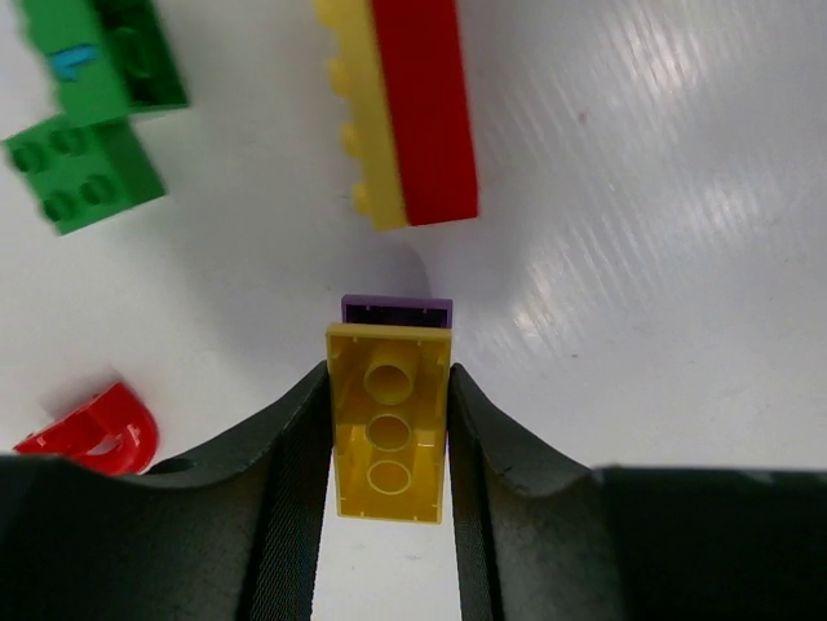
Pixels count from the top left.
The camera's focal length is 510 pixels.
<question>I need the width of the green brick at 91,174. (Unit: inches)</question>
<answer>1.4 inches</answer>
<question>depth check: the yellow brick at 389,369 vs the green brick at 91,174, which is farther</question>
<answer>the green brick</answer>
